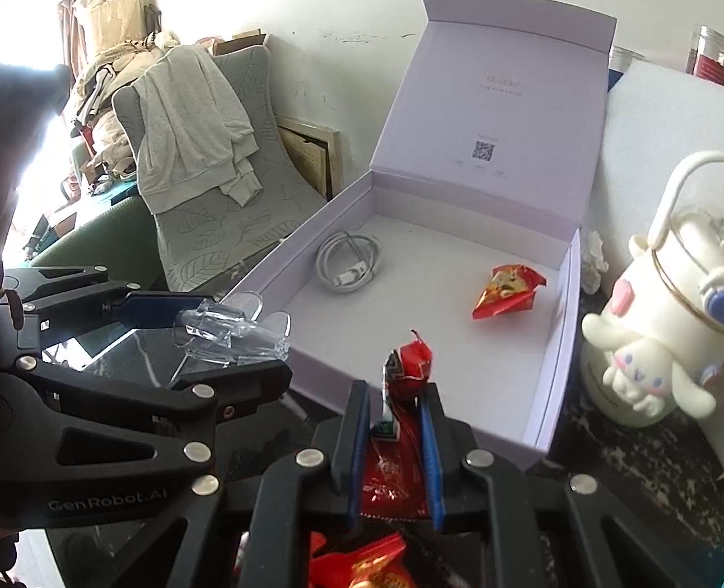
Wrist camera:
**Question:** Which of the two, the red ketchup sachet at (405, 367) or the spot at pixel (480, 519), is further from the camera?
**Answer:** The red ketchup sachet at (405, 367)

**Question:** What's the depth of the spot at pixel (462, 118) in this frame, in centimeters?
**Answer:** 31.1 centimeters

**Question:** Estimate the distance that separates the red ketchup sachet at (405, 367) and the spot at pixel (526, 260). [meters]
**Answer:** 0.267 meters

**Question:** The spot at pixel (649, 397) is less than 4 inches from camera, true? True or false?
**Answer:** False

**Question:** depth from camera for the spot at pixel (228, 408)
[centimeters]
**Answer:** 10.9 centimeters

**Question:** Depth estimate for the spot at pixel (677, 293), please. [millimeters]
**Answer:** 125 millimeters

